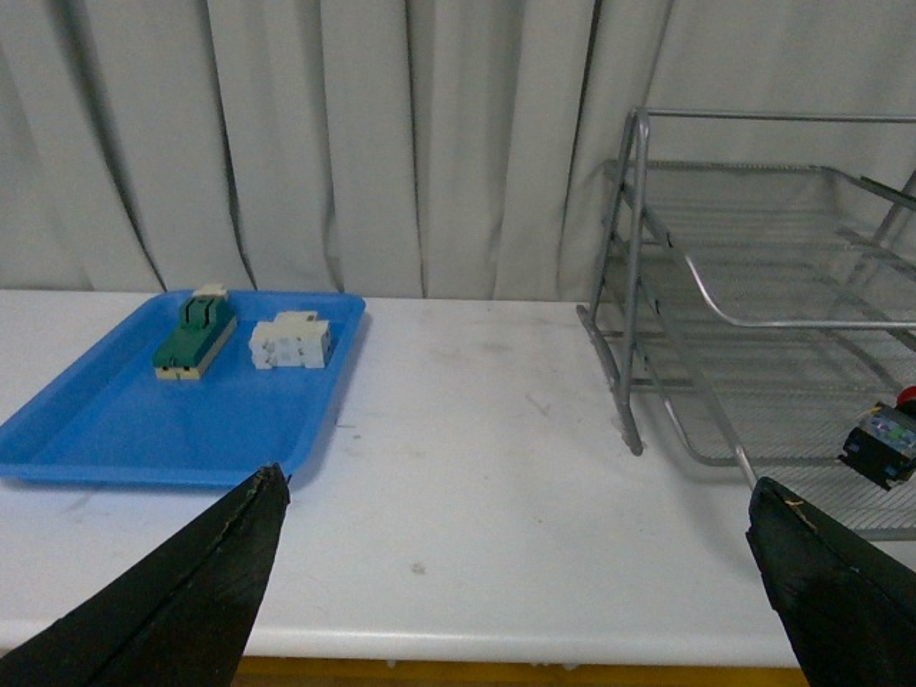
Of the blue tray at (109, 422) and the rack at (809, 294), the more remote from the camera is the rack.
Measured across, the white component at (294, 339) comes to 8.3 centimetres.
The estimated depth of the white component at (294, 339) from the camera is 59.1 centimetres.
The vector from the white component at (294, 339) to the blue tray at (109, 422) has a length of 18.5 centimetres.
